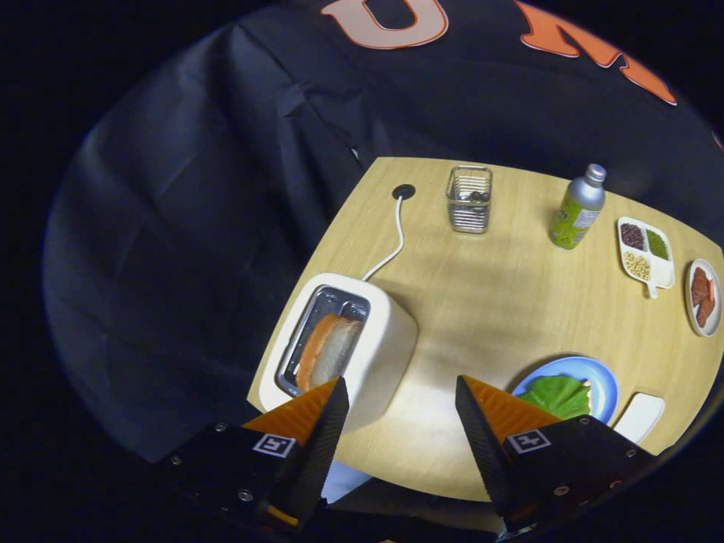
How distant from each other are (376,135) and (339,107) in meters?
0.211

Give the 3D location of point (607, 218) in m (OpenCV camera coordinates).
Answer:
(0.517, -0.145, 0.321)

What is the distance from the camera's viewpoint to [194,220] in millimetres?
596

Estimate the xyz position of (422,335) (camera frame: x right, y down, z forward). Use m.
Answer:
(0.099, 0.122, 0.390)

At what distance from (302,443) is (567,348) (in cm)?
40.4

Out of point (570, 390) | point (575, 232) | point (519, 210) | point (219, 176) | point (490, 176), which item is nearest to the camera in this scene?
point (570, 390)

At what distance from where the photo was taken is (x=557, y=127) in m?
0.339

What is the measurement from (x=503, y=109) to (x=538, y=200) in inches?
11.37

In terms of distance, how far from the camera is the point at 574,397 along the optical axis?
0.682 ft

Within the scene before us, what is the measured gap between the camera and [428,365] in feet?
1.183

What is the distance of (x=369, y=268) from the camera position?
1.640 feet

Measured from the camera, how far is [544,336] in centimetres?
30.1

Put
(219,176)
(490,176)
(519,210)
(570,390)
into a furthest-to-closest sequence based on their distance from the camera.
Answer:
1. (219,176)
2. (519,210)
3. (490,176)
4. (570,390)

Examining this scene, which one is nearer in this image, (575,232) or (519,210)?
(575,232)

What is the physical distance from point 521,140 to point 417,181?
32.2 cm

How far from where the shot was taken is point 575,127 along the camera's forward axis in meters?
0.300

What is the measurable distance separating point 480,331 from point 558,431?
1.082 ft

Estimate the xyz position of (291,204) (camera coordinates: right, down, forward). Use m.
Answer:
(-0.284, -0.302, 0.918)

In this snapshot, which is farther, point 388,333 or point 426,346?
point 426,346

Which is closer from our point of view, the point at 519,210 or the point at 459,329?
the point at 459,329

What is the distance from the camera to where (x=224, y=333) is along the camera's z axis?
2.231 feet

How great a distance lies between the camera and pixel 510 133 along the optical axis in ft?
1.518

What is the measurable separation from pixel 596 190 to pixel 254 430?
1.459ft
